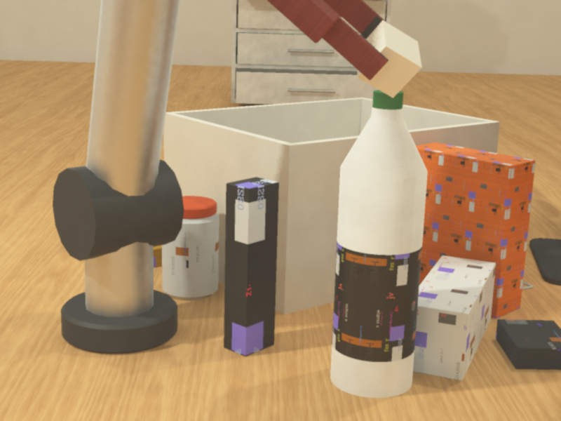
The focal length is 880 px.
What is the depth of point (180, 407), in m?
0.882
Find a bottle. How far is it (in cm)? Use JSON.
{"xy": [379, 256], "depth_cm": 87.6}
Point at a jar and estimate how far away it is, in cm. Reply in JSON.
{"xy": [193, 252], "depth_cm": 115.2}
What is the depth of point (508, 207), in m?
1.106
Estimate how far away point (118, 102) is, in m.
0.928
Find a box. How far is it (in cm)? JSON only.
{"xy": [531, 343], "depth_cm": 99.8}
